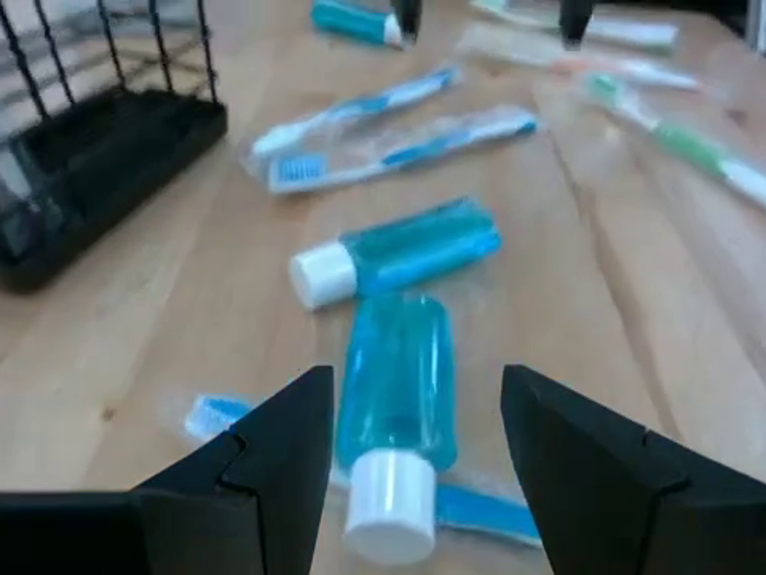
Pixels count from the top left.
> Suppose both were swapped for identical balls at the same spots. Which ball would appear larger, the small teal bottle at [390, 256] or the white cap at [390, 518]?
The white cap.
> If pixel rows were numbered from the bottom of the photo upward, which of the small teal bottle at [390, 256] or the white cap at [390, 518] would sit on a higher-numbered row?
The small teal bottle.
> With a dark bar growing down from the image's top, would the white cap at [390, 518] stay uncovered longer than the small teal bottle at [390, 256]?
Yes.
